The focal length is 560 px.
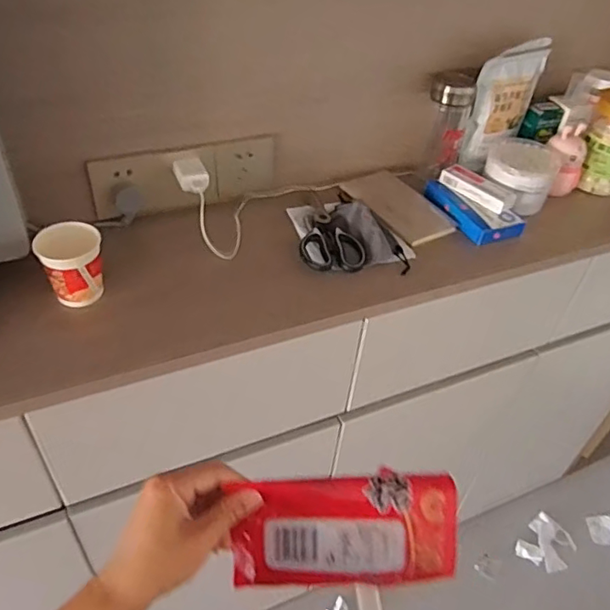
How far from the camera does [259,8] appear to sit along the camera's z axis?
0.714 m

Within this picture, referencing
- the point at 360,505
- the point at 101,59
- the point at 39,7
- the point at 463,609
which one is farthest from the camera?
the point at 463,609

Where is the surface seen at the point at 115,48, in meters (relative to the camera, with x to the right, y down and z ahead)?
(-0.228, -0.308, 0.667)

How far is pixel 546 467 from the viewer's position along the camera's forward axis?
139.5 cm

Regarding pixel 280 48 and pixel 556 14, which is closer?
pixel 280 48

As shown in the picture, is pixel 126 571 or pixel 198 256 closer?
pixel 126 571

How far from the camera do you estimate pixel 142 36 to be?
0.676 m

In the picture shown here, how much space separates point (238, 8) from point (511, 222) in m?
0.467

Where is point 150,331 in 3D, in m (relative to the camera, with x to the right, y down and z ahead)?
(-0.189, 0.033, 0.680)

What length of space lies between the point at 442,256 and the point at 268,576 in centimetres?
49.7

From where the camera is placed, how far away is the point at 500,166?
32.60 inches

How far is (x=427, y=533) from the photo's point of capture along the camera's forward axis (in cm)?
40.0

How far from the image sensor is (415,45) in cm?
81.0

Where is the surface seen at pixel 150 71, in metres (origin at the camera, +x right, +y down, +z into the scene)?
(-0.195, -0.295, 0.701)

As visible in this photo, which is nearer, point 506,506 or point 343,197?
point 343,197

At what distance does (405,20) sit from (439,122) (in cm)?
14.9

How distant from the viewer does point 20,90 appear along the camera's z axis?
2.062 feet

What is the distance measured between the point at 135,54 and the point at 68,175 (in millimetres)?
171

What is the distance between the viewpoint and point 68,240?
0.618 m

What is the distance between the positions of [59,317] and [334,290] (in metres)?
0.333

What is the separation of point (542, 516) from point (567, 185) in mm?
1018

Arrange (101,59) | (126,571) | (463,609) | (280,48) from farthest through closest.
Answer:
(463,609) → (280,48) → (101,59) → (126,571)

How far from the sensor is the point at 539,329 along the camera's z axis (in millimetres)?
895
